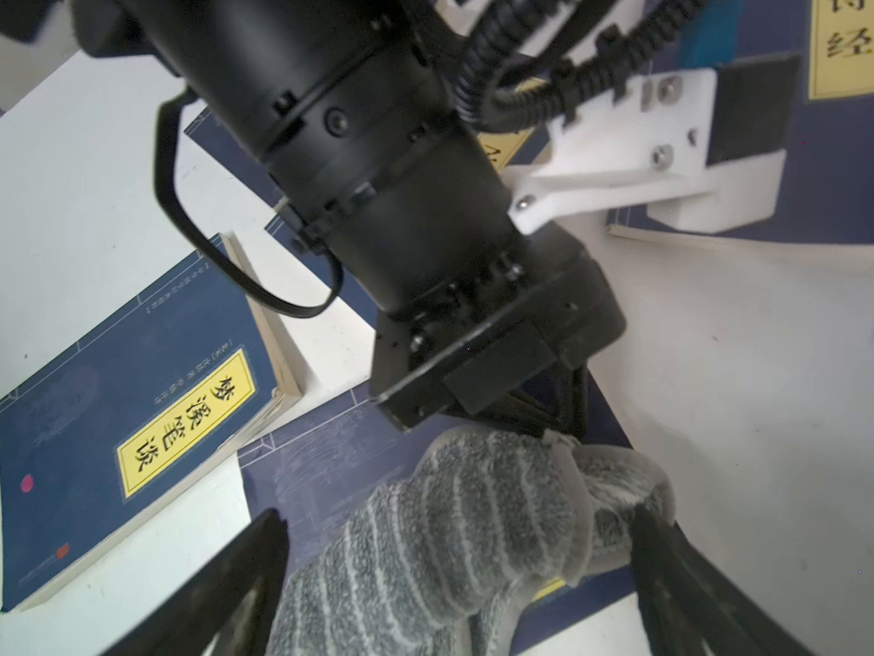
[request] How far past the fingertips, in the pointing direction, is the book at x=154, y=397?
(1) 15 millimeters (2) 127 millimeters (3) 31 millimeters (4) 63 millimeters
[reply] 2
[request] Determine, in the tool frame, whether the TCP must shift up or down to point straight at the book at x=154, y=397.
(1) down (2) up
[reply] 1
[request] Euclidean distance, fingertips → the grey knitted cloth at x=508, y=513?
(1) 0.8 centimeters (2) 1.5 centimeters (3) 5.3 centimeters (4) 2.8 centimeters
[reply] 4
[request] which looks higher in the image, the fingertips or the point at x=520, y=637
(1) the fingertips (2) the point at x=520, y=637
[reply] 1
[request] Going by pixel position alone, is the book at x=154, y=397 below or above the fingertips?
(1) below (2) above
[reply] 2
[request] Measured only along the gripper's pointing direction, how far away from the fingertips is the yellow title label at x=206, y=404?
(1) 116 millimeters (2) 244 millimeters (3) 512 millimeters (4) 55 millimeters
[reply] 1
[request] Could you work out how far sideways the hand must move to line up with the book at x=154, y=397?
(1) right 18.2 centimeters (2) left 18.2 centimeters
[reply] 2
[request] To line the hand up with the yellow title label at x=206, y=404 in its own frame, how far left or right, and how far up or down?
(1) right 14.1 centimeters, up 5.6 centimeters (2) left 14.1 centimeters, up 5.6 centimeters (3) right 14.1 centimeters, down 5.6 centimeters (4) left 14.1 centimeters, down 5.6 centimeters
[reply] 4
